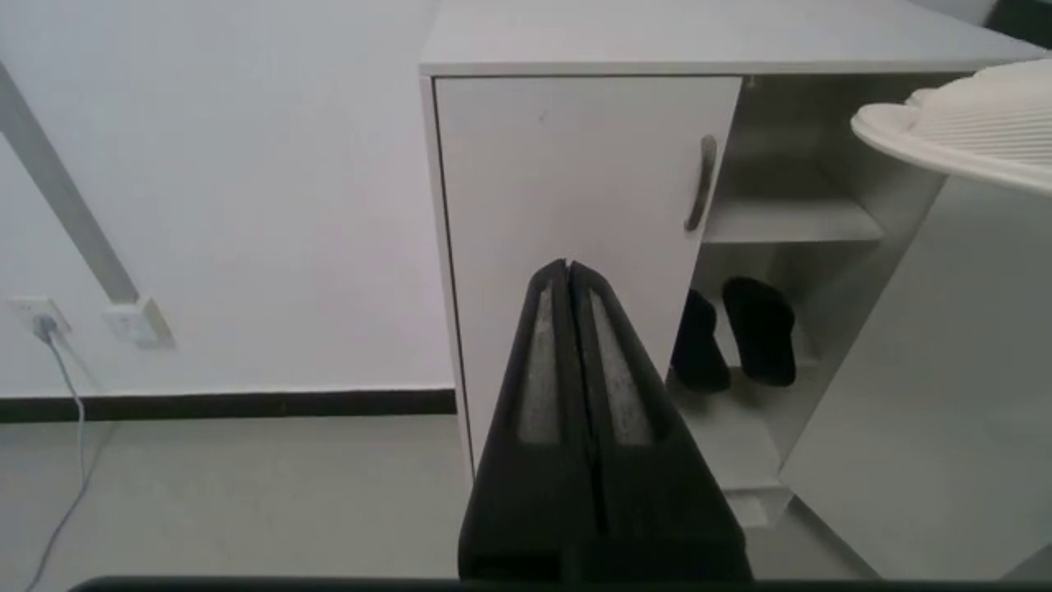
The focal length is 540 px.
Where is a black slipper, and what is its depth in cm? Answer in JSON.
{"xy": [761, 314], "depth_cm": 75.2}
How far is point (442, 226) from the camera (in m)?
0.459
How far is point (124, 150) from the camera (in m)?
0.695
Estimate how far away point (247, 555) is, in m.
0.845
